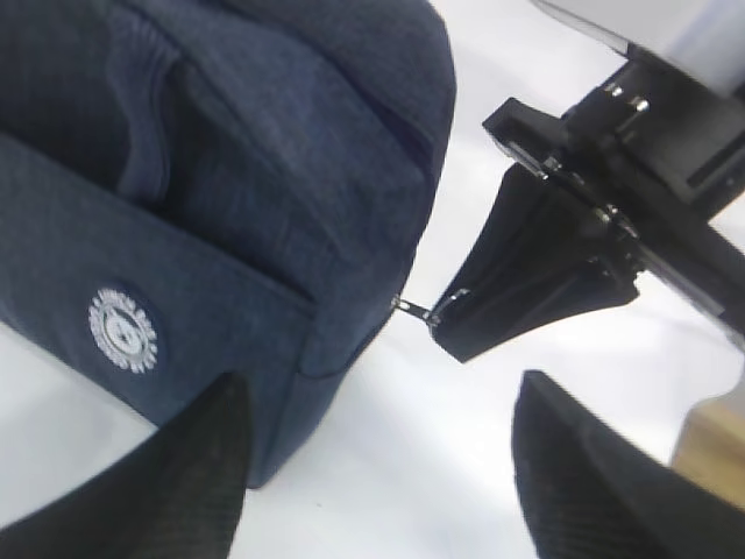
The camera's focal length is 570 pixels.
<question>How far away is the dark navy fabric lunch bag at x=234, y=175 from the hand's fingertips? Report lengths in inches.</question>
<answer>About 3.8 in straight-line.</answer>
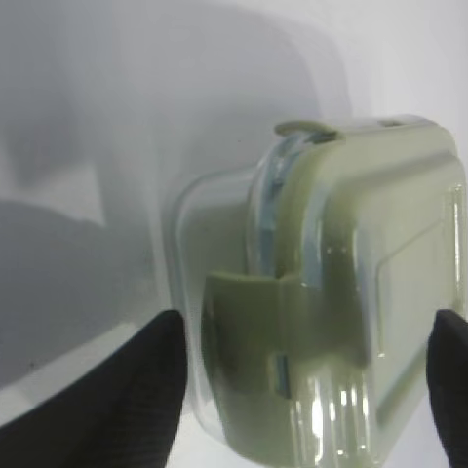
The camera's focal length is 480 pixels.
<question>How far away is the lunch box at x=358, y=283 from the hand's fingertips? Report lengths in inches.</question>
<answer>About 0.9 in straight-line.</answer>
